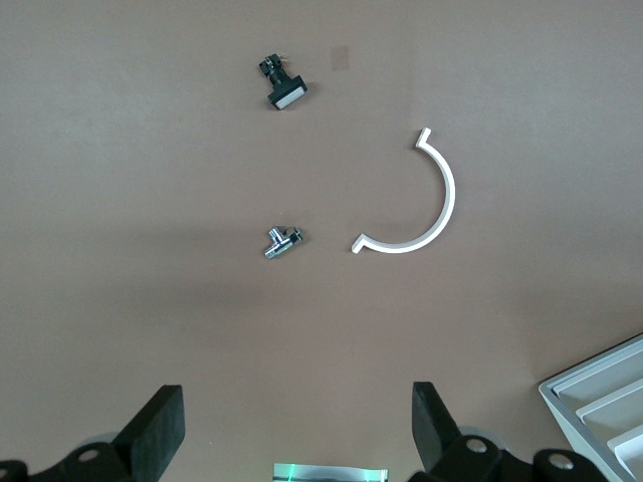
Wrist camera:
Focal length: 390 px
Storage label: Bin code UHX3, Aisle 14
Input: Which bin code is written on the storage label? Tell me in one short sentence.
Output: The bin code is UHX3.
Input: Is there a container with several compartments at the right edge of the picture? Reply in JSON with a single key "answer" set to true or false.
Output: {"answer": true}
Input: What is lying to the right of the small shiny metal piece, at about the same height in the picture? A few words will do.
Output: a white curved strip
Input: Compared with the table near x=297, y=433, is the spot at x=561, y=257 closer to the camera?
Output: Yes
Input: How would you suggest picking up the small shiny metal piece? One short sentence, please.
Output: Grip it gently across its narrow body so the smooth metal doesn't slip.
